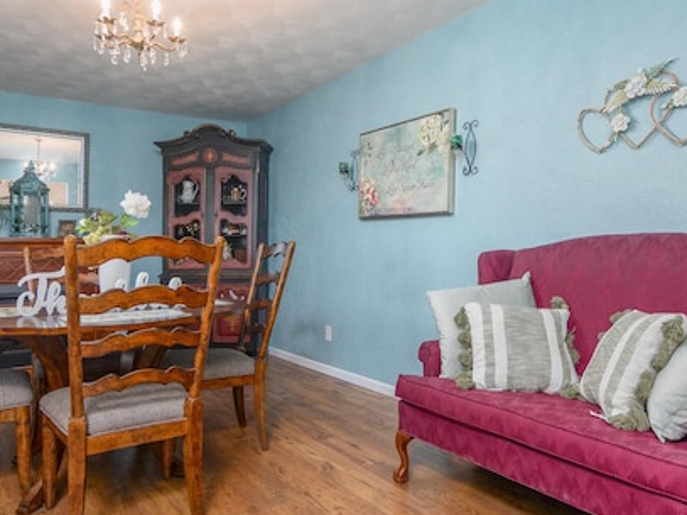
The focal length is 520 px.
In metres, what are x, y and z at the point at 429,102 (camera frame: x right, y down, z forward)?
(0.54, -0.98, 3.20)

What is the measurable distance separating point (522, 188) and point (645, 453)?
1.50 m

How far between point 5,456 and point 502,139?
294 cm

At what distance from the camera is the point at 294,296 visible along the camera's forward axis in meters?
4.69

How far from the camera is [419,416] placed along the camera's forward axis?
2.21 meters

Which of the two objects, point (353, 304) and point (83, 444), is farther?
point (353, 304)

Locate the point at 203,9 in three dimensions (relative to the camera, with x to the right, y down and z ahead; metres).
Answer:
(-0.79, -1.40, 2.85)

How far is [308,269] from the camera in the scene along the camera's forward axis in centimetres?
451

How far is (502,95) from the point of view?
276cm

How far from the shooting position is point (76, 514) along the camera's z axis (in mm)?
1664

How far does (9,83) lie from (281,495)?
392cm

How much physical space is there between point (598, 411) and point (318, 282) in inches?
110

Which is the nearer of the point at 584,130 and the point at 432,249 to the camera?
the point at 584,130

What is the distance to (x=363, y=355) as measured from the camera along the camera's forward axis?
3.80 metres

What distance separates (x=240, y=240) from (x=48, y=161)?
180 cm

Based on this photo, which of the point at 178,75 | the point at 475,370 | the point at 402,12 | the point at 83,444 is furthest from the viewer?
the point at 178,75

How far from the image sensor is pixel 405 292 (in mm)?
3435

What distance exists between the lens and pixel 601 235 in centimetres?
231

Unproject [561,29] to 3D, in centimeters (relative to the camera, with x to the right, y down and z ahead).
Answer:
(106, -111, 247)

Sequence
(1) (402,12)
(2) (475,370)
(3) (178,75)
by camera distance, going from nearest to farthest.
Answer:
(2) (475,370), (1) (402,12), (3) (178,75)

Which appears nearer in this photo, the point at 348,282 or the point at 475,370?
the point at 475,370

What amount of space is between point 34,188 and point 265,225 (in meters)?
2.00

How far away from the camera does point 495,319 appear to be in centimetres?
213
